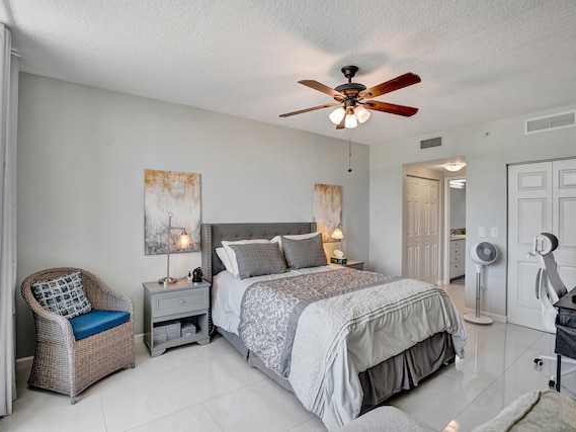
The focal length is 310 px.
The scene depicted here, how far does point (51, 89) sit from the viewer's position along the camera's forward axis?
2952 mm

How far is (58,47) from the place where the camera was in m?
2.42

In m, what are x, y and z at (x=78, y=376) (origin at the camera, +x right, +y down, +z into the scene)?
(-1.58, 1.22, 2.37)

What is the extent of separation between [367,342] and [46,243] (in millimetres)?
2972

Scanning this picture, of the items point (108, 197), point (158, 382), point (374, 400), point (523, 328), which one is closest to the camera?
point (374, 400)

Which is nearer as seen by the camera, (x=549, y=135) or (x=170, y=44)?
(x=170, y=44)

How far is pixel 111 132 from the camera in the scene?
324cm

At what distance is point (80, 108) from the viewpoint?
121 inches

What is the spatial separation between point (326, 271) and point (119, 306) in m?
2.14

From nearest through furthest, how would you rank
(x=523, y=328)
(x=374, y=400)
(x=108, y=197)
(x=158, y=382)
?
(x=374, y=400) → (x=158, y=382) → (x=108, y=197) → (x=523, y=328)

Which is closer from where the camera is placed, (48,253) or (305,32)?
(305,32)

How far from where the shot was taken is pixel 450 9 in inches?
74.6

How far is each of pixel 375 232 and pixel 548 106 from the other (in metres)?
2.93

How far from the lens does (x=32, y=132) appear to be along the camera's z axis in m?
2.87

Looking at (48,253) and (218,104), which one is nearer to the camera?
(48,253)

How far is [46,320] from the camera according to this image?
243 centimetres

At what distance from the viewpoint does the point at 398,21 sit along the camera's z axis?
2018 mm

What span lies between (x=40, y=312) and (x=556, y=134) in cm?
541

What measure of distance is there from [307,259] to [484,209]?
2.55m

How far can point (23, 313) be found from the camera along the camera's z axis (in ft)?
9.29

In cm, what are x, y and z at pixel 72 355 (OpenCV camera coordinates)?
(-161, 104, 234)

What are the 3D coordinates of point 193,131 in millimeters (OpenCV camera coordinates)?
(-1123, -1016, 3717)

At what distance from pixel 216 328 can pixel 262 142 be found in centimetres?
245
